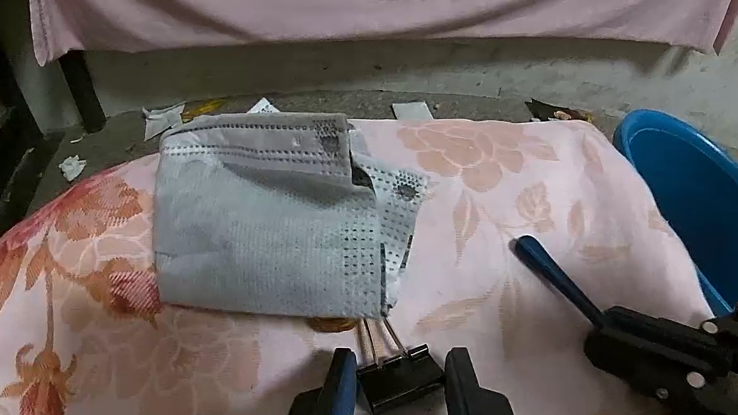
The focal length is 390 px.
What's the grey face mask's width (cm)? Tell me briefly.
Roughly 5.8 centimetres.
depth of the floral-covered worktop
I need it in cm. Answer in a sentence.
The floral-covered worktop sits about 11.0 centimetres away.
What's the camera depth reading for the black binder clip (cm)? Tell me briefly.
Approximately 11.4 centimetres.
